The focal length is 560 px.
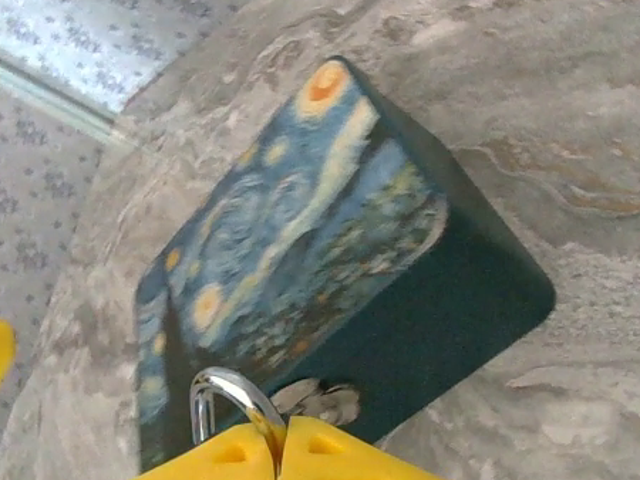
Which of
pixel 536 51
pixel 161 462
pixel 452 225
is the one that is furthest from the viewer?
pixel 536 51

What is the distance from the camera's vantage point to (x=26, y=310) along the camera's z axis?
73.4 centimetres

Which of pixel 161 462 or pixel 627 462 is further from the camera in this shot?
pixel 161 462

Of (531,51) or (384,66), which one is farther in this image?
(384,66)

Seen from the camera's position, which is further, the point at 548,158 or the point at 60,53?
the point at 60,53

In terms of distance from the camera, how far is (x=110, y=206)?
0.662 metres

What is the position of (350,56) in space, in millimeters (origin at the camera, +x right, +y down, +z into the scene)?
(21, -128, 389)

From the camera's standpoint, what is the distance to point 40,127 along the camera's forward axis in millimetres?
799

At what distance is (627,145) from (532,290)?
0.225 ft

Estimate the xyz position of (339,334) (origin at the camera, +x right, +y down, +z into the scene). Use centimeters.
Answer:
(0.6, 3.1, 18.4)

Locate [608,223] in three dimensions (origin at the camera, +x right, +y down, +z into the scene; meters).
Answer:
(0.104, -0.006, 0.211)

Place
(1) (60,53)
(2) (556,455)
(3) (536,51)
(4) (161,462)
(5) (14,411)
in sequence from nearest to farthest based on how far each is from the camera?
(2) (556,455) → (4) (161,462) → (3) (536,51) → (5) (14,411) → (1) (60,53)

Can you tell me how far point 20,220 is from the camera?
753mm

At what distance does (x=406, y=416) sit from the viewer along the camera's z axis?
0.768 ft

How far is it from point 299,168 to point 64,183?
690mm

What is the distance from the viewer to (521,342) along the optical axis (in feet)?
0.709

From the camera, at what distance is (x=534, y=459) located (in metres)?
0.195

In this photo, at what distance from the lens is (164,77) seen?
2.309 feet

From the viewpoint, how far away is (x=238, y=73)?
1.723ft

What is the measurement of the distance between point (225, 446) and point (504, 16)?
0.279 meters

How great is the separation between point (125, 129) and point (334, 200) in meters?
0.621

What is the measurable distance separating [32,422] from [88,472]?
186 millimetres
